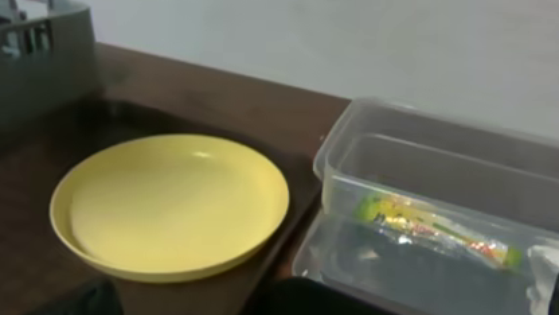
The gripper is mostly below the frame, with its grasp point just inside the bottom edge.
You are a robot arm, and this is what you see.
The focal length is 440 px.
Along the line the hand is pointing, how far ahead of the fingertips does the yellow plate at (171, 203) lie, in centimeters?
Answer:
25.0
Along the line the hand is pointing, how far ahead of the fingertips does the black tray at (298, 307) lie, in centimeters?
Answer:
14.5
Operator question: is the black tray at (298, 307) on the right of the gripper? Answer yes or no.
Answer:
no
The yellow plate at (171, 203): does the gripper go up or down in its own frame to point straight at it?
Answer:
down
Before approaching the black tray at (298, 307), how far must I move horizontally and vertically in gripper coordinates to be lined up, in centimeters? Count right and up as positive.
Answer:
[-1.9, -13.9]
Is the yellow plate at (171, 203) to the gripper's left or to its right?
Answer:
left
